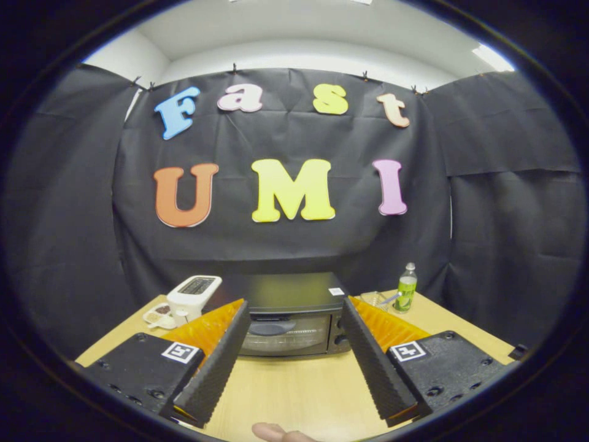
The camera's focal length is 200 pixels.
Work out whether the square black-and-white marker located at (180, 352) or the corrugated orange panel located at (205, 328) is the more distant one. the corrugated orange panel
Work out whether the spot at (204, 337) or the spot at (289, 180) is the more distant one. the spot at (289, 180)
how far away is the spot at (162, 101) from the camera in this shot about 72.4cm
